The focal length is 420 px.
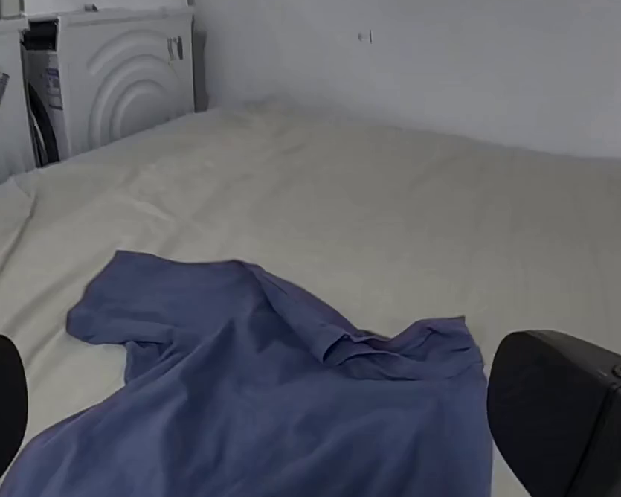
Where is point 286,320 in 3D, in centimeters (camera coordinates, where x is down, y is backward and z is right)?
(7.5, -43.6, -2.3)

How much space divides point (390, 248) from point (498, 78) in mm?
757

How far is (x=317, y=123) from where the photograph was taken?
1.133 meters

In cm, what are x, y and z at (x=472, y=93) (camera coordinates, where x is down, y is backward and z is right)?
(-41.1, -108.8, 47.1)

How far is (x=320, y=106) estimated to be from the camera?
1.310 metres

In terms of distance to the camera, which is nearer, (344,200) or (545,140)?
(344,200)

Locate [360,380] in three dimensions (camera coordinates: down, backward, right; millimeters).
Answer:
(123, -385, 47)

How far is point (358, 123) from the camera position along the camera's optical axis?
1.149 m

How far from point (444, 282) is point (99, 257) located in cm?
45.0

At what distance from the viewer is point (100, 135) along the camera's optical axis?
3.357 ft

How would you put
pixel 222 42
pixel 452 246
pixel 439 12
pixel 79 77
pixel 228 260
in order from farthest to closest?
pixel 222 42
pixel 439 12
pixel 79 77
pixel 452 246
pixel 228 260

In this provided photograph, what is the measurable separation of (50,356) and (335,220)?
0.438m

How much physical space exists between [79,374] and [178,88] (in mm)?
1131

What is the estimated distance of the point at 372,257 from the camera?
1.864 ft

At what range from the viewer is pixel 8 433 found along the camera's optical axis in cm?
7.0

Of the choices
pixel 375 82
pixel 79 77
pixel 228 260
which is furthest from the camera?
pixel 375 82

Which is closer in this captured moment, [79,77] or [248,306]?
[248,306]

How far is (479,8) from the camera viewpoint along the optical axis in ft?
3.161

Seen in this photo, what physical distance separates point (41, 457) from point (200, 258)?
1.063 feet

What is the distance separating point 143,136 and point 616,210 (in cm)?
106.7

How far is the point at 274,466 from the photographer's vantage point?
1.019 feet

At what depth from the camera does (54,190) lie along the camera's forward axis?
0.692 meters

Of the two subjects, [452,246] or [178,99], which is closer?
[452,246]
